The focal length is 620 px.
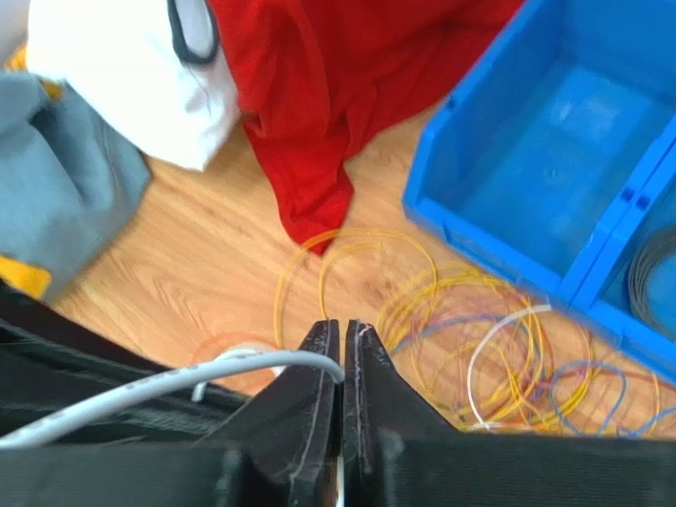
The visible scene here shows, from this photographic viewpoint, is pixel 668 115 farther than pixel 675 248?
Yes

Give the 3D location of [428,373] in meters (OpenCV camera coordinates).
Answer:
(0.073, 0.097, 0.496)

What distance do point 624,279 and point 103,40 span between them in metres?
0.51

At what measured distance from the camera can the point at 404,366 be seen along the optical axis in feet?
1.65

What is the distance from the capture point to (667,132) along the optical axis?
413 mm

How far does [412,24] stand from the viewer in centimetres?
50.0

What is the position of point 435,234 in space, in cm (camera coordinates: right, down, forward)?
(8.1, -1.5, 51.4)

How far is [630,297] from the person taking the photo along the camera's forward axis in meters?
0.47

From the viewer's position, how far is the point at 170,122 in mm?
521

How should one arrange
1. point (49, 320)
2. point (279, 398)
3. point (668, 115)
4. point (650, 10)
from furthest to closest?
point (668, 115), point (650, 10), point (49, 320), point (279, 398)

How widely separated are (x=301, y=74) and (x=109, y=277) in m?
0.29

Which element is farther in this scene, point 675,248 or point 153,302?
point 153,302

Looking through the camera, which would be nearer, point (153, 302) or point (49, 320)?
point (49, 320)

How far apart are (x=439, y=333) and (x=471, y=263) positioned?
6.7 cm

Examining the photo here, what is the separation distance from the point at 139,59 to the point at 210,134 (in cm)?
10.7

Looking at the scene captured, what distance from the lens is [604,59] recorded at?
0.55m

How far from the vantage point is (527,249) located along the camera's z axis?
515 mm

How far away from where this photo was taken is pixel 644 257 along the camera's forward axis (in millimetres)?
486

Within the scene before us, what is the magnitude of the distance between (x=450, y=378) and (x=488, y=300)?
2.86 inches

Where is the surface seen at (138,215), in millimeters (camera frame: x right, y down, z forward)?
(-199, -37, 615)

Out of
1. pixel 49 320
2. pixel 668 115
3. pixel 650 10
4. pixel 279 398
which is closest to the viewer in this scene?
pixel 279 398

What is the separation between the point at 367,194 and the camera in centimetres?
57.1

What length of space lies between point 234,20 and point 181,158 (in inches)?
7.83
